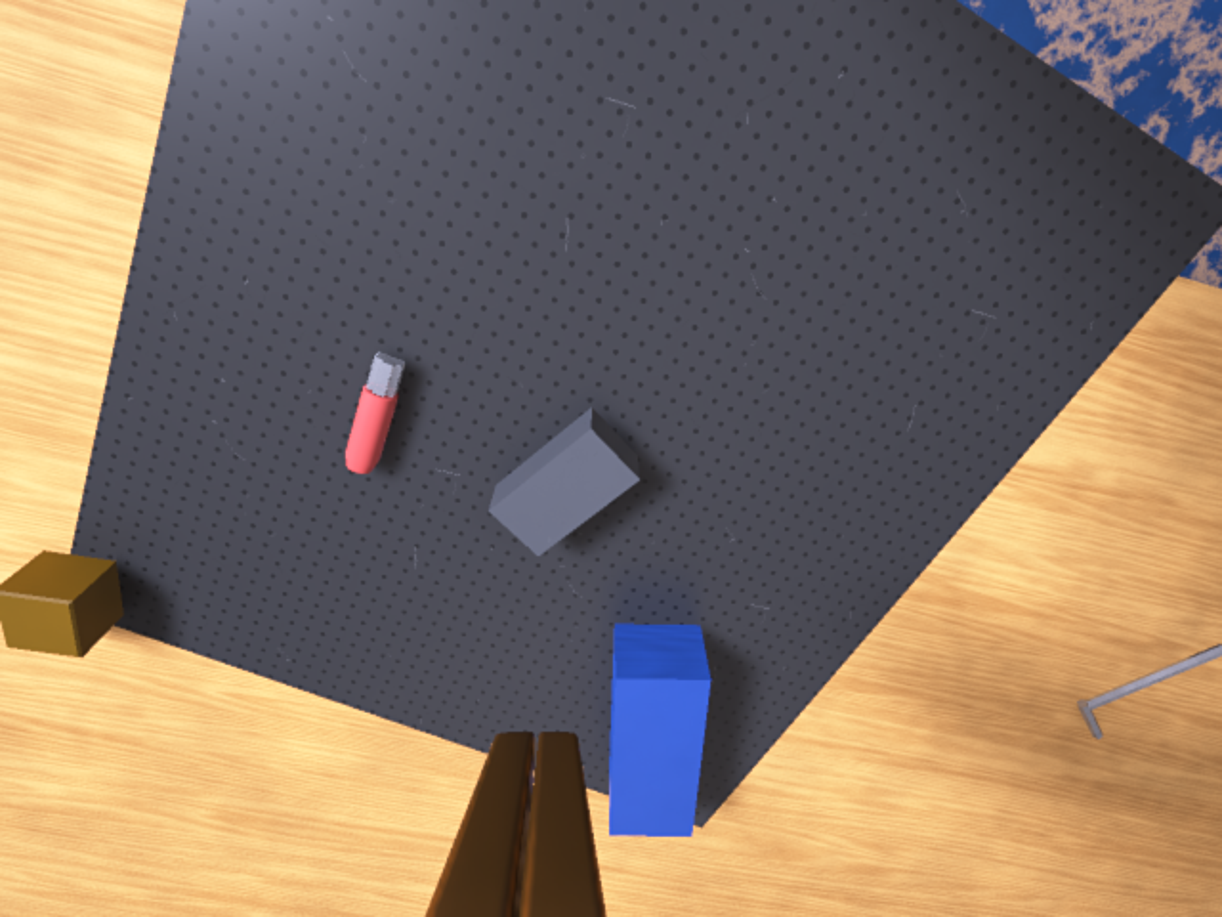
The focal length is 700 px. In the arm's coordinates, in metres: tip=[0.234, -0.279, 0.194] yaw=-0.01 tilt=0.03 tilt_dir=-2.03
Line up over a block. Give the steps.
Block: at (566, 482)
Spot straight below the gripper: (575, 384)
Gap right in the image ≈ -0.003 m
Gap up in the image ≈ -0.036 m
Image right, in the arm's axes = (cos(yaw), sin(yaw)) = (cos(-0.01), sin(-0.01)) = (1.000, -0.010)
Image up, in the arm's axes = (-sin(yaw), cos(yaw)) = (0.010, 1.000)
Move = gap right × image right + gap up × image up = -0.003 × (1.000, -0.010) + (-0.036) × (0.010, 1.000) = (-0.003, -0.036) m
Target = tip + move = (0.234, -0.279) + (-0.003, -0.036) = (0.231, -0.315) m
Length of the move = √((-0.003)² + (-0.036)²) = 0.036 m
Lined up already (within 0.02 m)? 0.036 ≥ 0.02, so no
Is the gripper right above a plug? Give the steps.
Plug: at (375, 413)
Spot straight below the gripper: (575, 384)
Gap right in the image ≈ -0.083 m
Gap up in the image ≈ -0.009 m
Image right, in the arm's axes = (cos(yaw), sin(yaw)) = (cos(-0.01), sin(-0.01)) = (1.000, -0.010)
Image up, in the arm's axes = (-sin(yaw), cos(yaw)) = (0.010, 1.000)
Move = gap right × image right + gap up × image up = -0.083 × (1.000, -0.010) + (-0.009) × (0.010, 1.000) = (-0.083, -0.008) m
Target = tip + move = (0.234, -0.279) + (-0.083, -0.008) = (0.151, -0.287) m
Length of the move = √((-0.083)² + (-0.008)²) = 0.083 m
Lined up (within 0.02 m)? 0.083 ≥ 0.02, so no
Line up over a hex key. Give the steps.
Hex key: at (1142, 684)
Spot straight below the gripper: (575, 384)
Gap right in the image ≈ 0.306 m
Gap up in the image ≈ -0.167 m
Image right, in the arm's axes = (cos(yaw), sin(yaw)) = (cos(-0.01), sin(-0.01)) = (1.000, -0.010)
Image up, in the arm's axes = (-sin(yaw), cos(yaw)) = (0.010, 1.000)
Move = gap right × image right + gap up × image up = 0.306 × (1.000, -0.010) + (-0.167) × (0.010, 1.000) = (0.304, -0.170) m
Target = tip + move = (0.234, -0.279) + (0.304, -0.170) = (0.538, -0.449) m
Length of the move = √(0.304² + (-0.170)²) = 0.348 m
Lined up already (within 0.02 m)? 0.348 ≥ 0.02, so no
